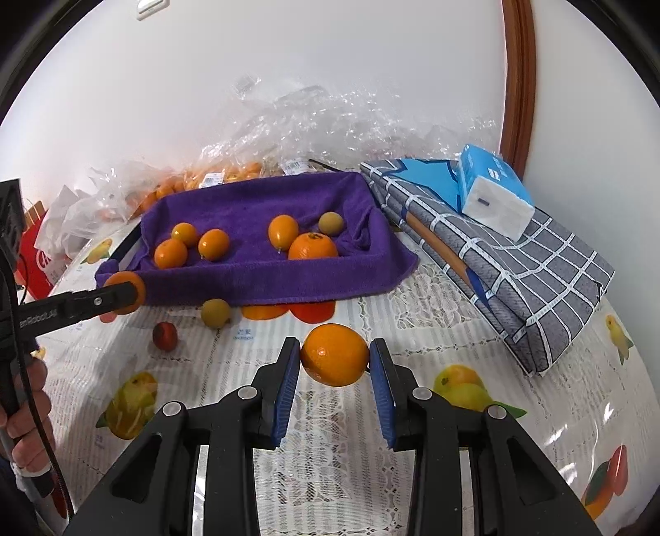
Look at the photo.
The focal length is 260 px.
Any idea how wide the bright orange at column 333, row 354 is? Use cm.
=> It's about 3.0 centimeters across.
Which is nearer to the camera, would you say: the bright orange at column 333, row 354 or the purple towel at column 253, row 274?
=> The bright orange.
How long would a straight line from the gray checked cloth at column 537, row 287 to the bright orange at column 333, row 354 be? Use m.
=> Somewhere around 0.202 meters.
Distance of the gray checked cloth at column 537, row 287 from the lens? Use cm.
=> Roughly 17.9 centimeters.
